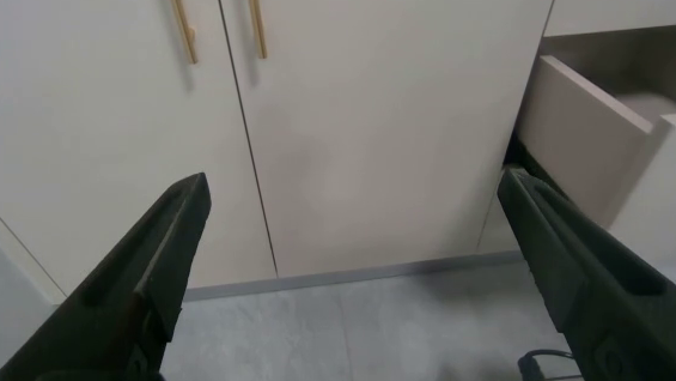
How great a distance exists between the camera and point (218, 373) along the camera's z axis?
2.515 feet

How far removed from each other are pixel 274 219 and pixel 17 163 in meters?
0.37

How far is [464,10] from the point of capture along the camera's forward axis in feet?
1.62

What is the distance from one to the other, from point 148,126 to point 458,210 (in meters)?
0.54

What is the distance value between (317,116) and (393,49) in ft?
0.44

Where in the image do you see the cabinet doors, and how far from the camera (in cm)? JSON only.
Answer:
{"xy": [341, 125], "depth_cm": 57.2}

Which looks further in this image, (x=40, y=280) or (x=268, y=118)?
(x=40, y=280)

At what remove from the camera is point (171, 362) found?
2.555 ft

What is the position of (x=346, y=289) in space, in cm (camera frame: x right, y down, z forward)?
(1.9, 22.8, 90.3)

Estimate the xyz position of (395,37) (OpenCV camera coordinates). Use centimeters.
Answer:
(7.2, -19.2, 50.0)

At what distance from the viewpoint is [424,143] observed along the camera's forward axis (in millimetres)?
619

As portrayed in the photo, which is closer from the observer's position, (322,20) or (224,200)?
(322,20)

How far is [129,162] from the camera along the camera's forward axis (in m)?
0.55

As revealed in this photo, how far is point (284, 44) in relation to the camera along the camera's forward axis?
48.3cm

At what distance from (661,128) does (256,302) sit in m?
0.77

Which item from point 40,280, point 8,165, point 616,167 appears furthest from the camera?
point 40,280

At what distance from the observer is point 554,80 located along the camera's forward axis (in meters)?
0.55

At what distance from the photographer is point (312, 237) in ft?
2.37
